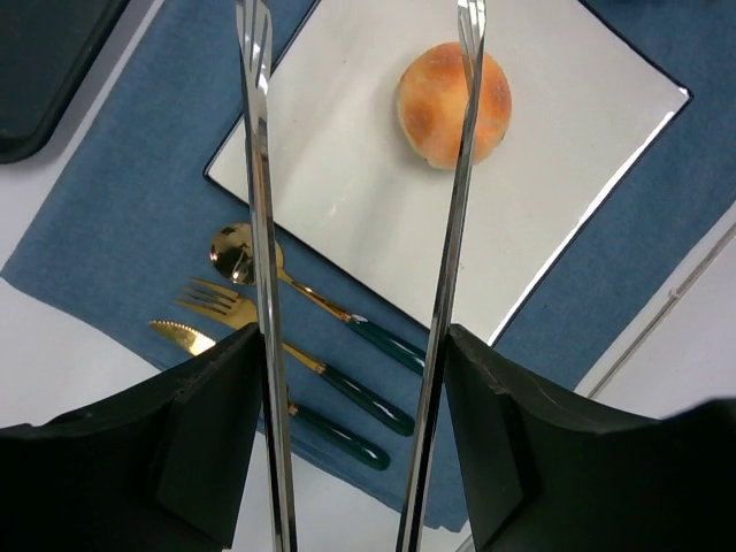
### Measure the spot at (x=336, y=403) to the spot at (x=76, y=46), straight line.
A) 16 centimeters
B) 49 centimeters
C) 28 centimeters
C)

### Measure the bread @ (x=454, y=104) to the spot at (x=327, y=200), straight line.
A) 3 centimeters
B) 2 centimeters
C) 6 centimeters
D) 9 centimeters
D)

### Measure the plate @ (x=345, y=196) to the spot at (x=497, y=181), straight line.
A) 15 centimeters
B) 10 centimeters
B)

### Measure the spot at (x=342, y=518) to the spot at (x=707, y=58), straight line.
A) 41 centimeters
B) 29 centimeters
A)

### Which lies at the greater depth: the plate @ (x=345, y=196) or the bread @ (x=454, y=104)?
A) the plate
B) the bread
A)

### From the camera, how far is the spot at (x=76, y=46)?
A) 37 centimeters
B) 18 centimeters
C) 55 centimeters
D) 26 centimeters
D)

